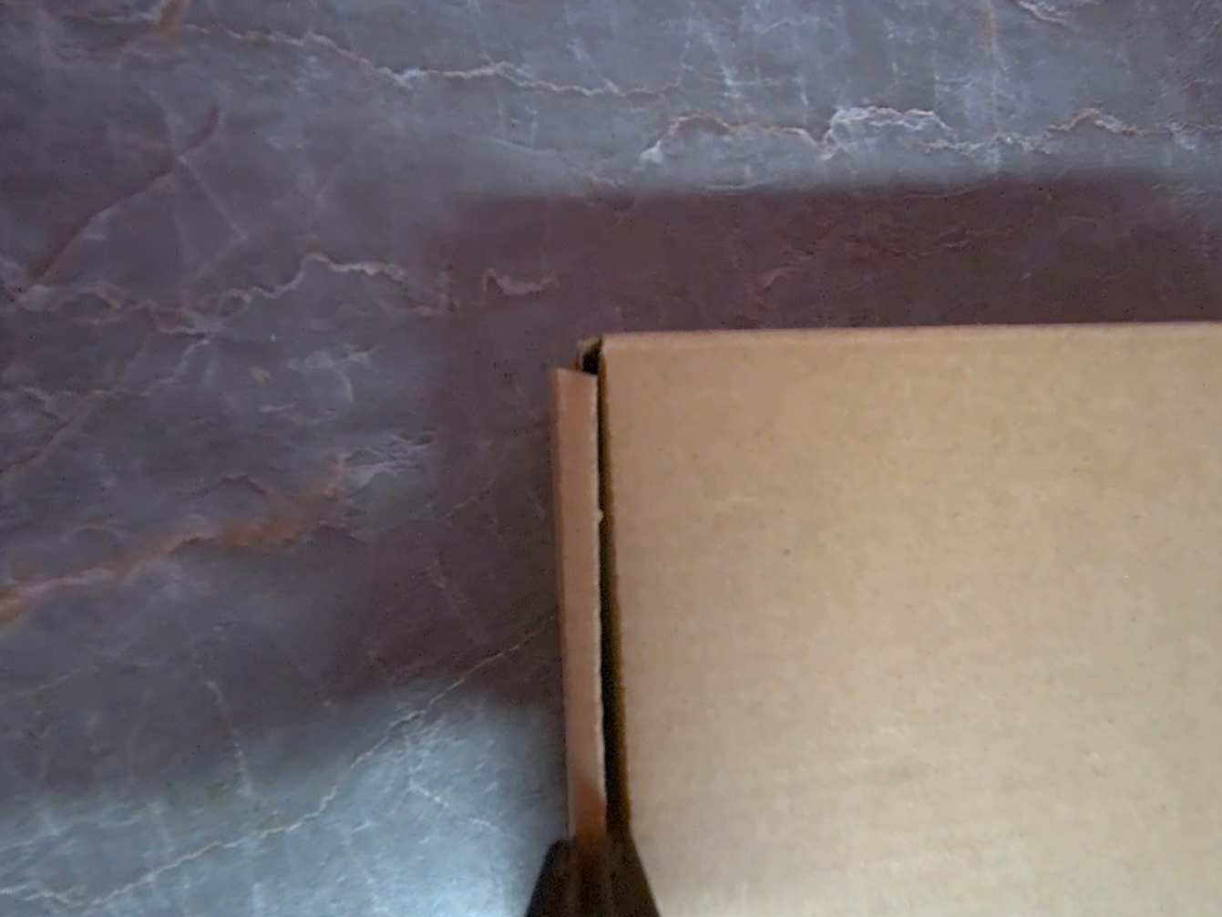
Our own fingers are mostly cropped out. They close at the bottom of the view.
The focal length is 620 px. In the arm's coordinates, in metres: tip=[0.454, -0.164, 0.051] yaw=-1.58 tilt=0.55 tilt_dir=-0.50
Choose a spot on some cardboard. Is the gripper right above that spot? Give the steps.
Cardboard: pixel (1038, 599)
Going straight down, the gripper lands at: (532, 774)
Offset right in the picture ≈ 0.079 m
Offset up in the picture ≈ 0.039 m
Picture right, in the arm's axes = (cos(yaw), sin(yaw)) = (cos(-1.58), sin(-1.58)) = (-0.009, -1.000)
Picture up, in the arm's axes = (-sin(yaw), cos(yaw)) = (1.000, -0.009)
Move = offset right * picture right + offset up * picture up = 0.079 * (-0.009, -1.000) + 0.039 * (1.000, -0.009) = (0.038, -0.079) m
Goal = tip + move = (0.454, -0.164) + (0.038, -0.079) = (0.492, -0.243) m
Length of the move = sqrt(0.038^2 + (-0.079)^2) = 0.088 m
Lined up (within 0.02 m)? 0.088 >= 0.02, so no
